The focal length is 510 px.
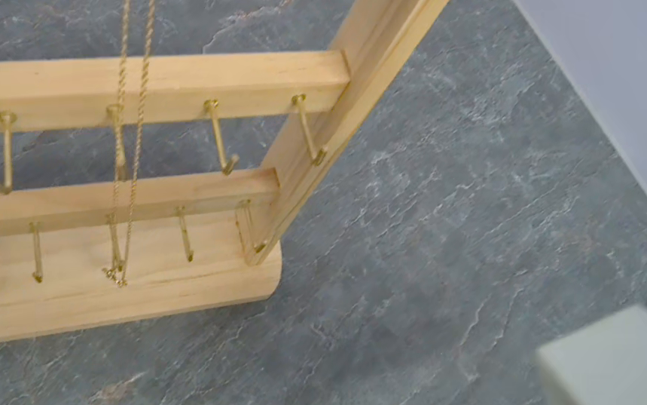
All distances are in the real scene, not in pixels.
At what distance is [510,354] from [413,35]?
0.304 meters

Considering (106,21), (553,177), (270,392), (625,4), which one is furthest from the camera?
(625,4)

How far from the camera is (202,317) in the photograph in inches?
13.62

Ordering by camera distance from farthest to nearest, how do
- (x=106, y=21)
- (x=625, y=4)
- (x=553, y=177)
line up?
(x=625, y=4) → (x=553, y=177) → (x=106, y=21)

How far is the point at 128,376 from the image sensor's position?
307mm

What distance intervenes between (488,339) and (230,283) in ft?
0.701

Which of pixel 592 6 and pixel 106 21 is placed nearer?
pixel 106 21

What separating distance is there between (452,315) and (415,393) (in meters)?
0.071

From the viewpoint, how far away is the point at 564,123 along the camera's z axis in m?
0.582

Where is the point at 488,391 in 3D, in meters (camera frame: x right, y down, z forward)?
(0.119, 0.136, 0.411)

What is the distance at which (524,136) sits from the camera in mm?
551

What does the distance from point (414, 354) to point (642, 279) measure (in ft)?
0.812

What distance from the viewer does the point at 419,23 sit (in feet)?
0.669

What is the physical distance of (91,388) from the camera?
0.967 ft

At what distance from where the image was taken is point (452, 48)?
1.872ft

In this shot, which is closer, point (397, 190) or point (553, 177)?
point (397, 190)

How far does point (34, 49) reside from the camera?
1.265 feet

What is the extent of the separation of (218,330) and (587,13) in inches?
20.13

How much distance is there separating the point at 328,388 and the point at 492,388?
0.440ft

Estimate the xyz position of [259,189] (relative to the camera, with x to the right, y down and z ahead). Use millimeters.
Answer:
(-40, -6, 300)

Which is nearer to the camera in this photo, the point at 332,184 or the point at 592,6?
the point at 332,184

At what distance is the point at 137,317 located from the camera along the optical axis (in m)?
0.319

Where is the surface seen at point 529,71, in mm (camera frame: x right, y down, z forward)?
(197, -119, 597)
